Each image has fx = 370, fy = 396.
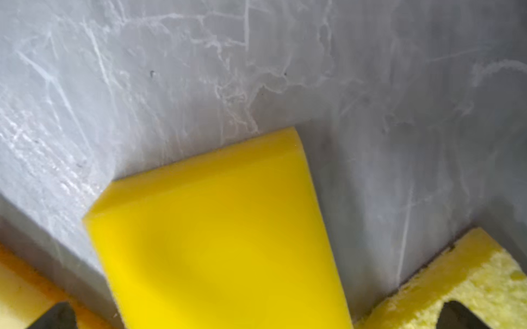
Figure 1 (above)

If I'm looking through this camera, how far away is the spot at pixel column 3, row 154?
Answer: Close to 5.2 in.
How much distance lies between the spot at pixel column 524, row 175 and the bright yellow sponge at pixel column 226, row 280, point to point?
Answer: About 4.7 in, straight-line.
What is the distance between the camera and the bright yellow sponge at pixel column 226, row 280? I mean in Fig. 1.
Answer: Maybe 5.1 in.
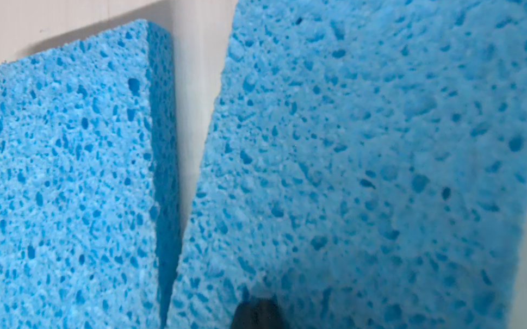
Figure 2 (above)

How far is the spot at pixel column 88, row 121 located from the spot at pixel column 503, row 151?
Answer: Estimated: 4.9 in.
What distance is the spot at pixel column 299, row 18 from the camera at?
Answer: That's 4.0 in.
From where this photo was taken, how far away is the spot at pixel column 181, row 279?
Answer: The camera is 4.2 in from the spot at pixel column 181, row 279.
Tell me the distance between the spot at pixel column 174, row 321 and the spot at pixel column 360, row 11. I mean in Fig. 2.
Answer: approx 3.7 in
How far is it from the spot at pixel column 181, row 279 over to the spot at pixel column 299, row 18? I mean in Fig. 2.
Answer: I'd say 3.0 in.
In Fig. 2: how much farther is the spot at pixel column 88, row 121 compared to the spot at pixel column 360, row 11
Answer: 1.2 in behind.
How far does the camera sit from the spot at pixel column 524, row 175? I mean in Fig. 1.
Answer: About 5.8 in.
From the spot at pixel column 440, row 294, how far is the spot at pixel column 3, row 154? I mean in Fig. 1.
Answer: Roughly 6.6 in in a straight line.
